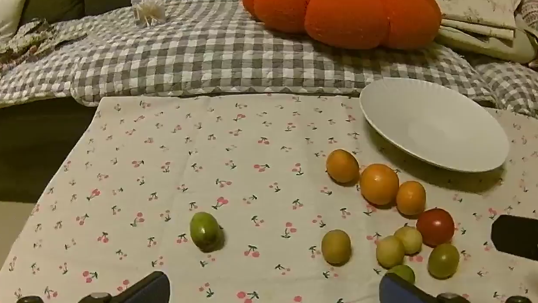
Q1. For this image, determine the depth of the white plate at (431, 122). Measure in millimeters. Roughly is fine. Digits only.
A1. 424

Q2. need width of the green fruit at (205, 232)
Measure in millimeters. Roughly is fine. Digits only.
A2. 32

Q3. Distance between the white plate at (431, 122) and the orange pumpkin cushion at (390, 12) please
Measure in millimeters. Roughly is fine. Digits only.
A3. 182

Q4. what depth is the green fruit at (205, 232) at
Measure in millimeters. Roughly is fine. Digits only.
A4. 278

